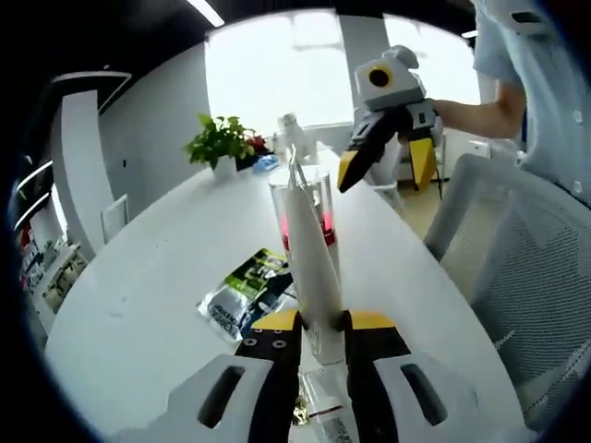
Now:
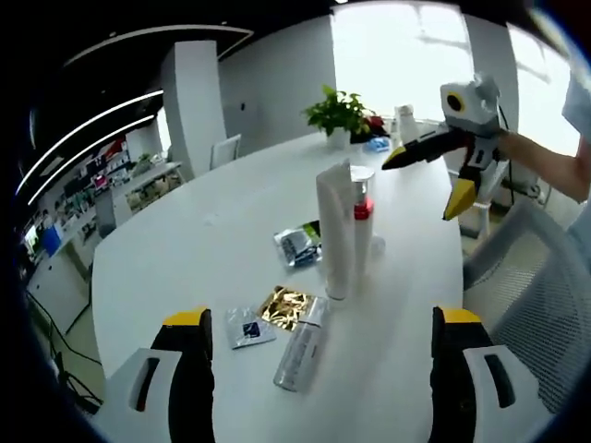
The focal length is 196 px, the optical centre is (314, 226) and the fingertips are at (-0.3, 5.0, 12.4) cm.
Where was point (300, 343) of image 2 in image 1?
[337, 438]
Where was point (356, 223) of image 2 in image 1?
[330, 251]
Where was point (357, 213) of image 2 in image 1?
[326, 237]
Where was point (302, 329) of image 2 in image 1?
[320, 425]
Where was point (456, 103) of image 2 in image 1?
[383, 78]
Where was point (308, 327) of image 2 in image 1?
[324, 417]
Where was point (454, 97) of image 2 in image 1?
[380, 71]
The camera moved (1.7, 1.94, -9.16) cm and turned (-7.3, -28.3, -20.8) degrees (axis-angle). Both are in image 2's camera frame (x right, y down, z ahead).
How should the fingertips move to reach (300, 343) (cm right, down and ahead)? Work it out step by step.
Same point in image 1: (337, 438)
Lens distortion: too large to triangulate
Estimated depth ~ 18.0 cm
Right of the camera ~ -1.4 cm
Down from the camera ~ 12.3 cm
Offset = (right, down, depth) - fingertips = (-1.4, 12.3, 18.0) - (-0.3, 5.0, 12.4) = (-1.1, 7.3, 5.6) cm
Between the fingers? no
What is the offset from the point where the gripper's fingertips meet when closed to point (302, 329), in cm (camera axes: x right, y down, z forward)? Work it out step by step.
Same point in image 1: (320, 425)
Lens distortion: too large to triangulate
Estimated depth ~ 19.4 cm
Right of the camera ~ -1.3 cm
Down from the camera ~ 11.4 cm
Offset = (right, down, depth) - fingertips = (-1.3, 11.4, 19.4) - (-0.3, 5.0, 12.4) = (-1.0, 6.4, 7.0) cm
Between the fingers? no
